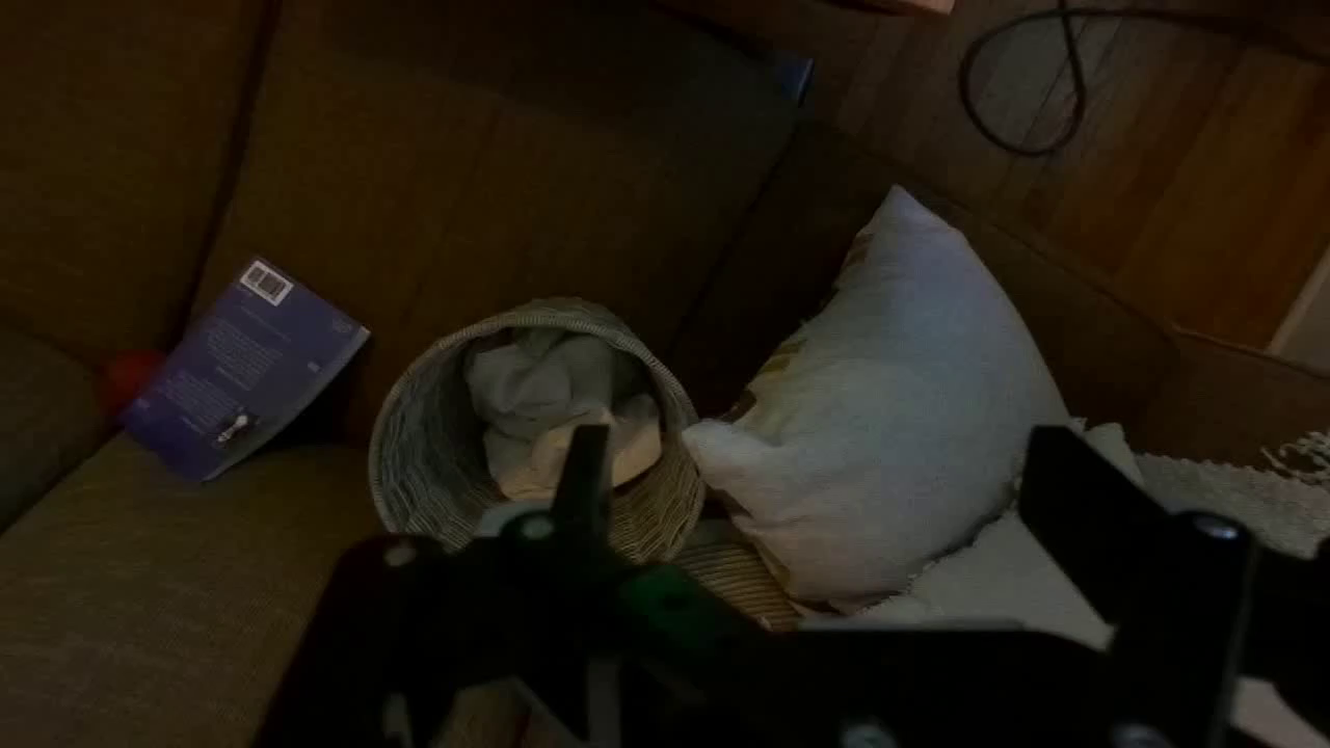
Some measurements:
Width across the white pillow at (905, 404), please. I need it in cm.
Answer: 24.4
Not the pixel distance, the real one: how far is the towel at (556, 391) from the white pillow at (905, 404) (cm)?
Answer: 34.3
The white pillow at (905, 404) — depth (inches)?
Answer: 25.6
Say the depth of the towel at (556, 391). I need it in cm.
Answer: 78.0
